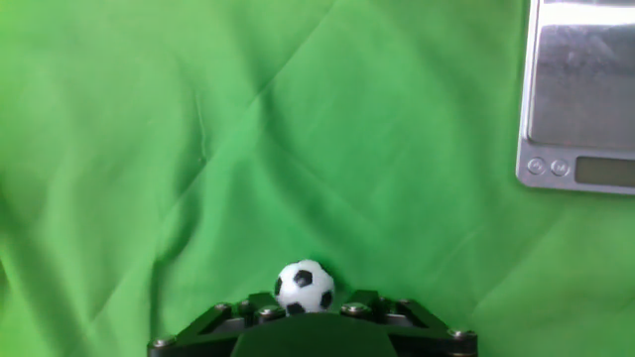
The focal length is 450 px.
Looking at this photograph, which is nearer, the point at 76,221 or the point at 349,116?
the point at 349,116

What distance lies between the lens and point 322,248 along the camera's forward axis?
278 mm

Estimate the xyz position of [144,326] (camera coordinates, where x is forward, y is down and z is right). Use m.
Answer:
(0.294, 0.099, -0.115)

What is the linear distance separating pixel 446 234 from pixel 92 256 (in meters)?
0.227

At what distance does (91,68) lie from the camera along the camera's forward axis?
0.285 metres

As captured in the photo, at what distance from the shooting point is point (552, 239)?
264mm

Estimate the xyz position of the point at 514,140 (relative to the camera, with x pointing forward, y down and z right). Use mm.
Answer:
(262, -20, 113)

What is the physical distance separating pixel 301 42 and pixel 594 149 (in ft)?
0.581

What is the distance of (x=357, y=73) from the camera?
0.878 ft

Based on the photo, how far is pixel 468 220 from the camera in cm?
26.8

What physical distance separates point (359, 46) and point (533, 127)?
0.109 m

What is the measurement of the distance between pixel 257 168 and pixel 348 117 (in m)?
0.064

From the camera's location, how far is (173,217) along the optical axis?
0.940 ft

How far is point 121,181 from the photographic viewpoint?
28.9 cm

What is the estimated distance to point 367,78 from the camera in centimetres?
26.7

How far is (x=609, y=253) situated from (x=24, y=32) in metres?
0.383

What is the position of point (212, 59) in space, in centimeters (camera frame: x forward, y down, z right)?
(27.6, -7.0, -6.6)

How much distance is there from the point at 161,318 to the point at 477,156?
0.224 metres

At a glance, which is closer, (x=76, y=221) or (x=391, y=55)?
(x=391, y=55)

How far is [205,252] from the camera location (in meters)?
0.286
